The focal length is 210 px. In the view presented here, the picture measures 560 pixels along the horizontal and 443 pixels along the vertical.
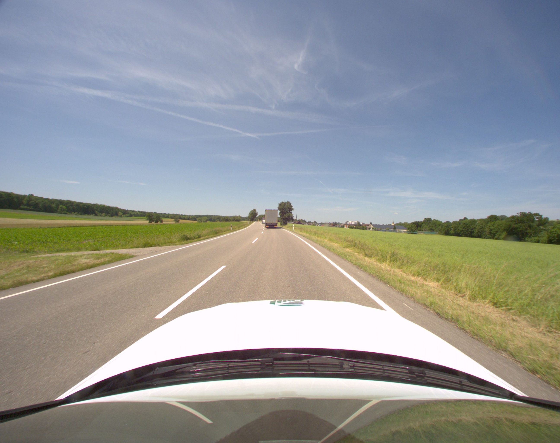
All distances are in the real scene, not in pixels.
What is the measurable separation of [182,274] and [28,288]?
3.33m

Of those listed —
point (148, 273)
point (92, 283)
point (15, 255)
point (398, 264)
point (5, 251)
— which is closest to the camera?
point (92, 283)

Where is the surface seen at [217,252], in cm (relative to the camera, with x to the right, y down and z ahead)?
(-335, 161, 1051)

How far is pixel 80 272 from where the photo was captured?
264 inches

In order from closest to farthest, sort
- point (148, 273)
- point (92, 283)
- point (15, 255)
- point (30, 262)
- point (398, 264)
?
point (92, 283) < point (148, 273) < point (398, 264) < point (30, 262) < point (15, 255)

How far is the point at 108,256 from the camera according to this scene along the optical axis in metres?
9.65

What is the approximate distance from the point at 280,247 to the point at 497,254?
15.1 m

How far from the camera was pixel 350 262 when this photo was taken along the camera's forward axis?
7.65 metres

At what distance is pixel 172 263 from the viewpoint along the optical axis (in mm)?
7836

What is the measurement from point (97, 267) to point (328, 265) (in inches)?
319

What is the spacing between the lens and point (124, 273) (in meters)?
6.36

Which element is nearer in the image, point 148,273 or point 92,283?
point 92,283

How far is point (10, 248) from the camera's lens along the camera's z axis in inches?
550

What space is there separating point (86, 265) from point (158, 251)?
12.7 ft

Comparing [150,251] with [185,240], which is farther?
[185,240]

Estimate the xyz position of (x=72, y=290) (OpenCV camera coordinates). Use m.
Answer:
(-4.90, 1.61, 4.85)

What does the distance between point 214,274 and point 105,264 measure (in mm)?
4971

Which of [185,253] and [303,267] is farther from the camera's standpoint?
[185,253]

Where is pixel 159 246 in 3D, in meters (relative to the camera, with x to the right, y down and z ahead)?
(-8.27, 1.74, 13.98)

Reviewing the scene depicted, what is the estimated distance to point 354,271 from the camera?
20.4 feet

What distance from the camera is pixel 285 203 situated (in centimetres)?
7951

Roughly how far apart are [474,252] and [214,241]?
66.4 feet

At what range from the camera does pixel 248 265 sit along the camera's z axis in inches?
286
